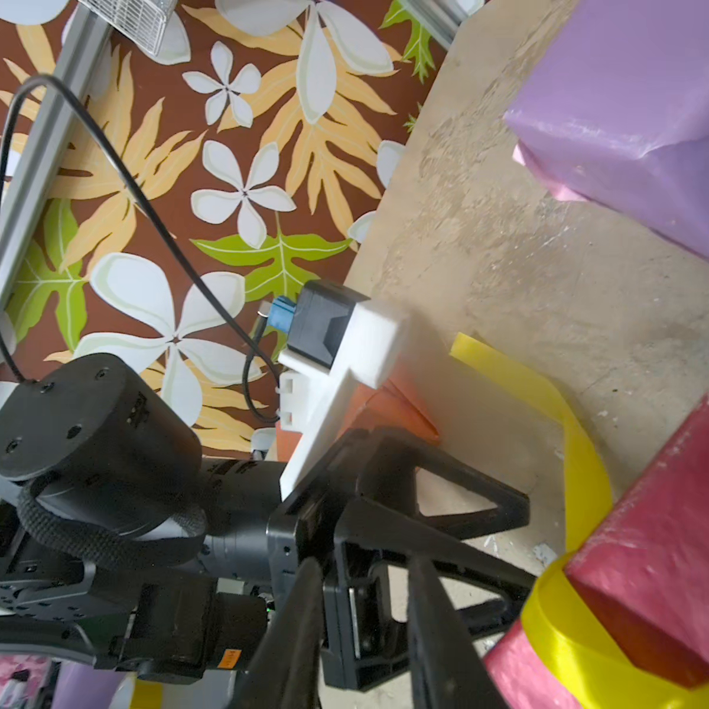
In the plane perpendicular to the gripper's axis, the tool must move to align with the yellow ribbon located at x=554, y=604 by 2.3 inches right and 1.2 inches down.
Ignoring sideways offset, the yellow ribbon located at x=554, y=604 is ahead of the fingertips along the gripper's axis by 0.6 inches.
